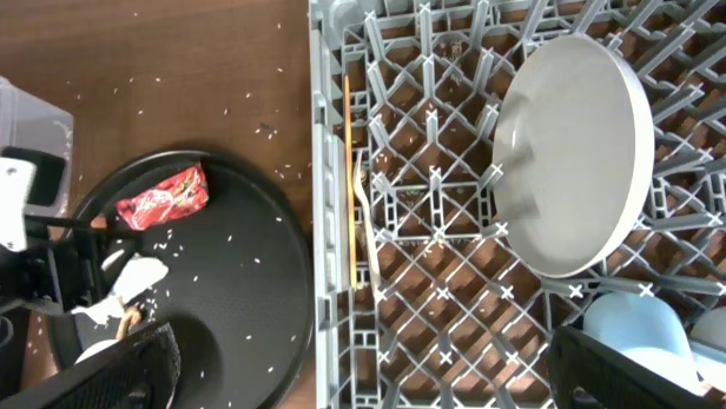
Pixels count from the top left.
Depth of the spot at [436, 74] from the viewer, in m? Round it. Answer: Roughly 0.44 meters from the viewpoint.
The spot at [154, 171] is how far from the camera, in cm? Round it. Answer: Roughly 50 centimeters.
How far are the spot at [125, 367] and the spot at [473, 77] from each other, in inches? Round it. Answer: 17 inches or so.
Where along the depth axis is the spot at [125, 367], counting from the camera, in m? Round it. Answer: Looks like 0.07 meters.
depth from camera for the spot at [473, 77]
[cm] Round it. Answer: About 44 centimeters.
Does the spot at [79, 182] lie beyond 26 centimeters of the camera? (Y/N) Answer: Y
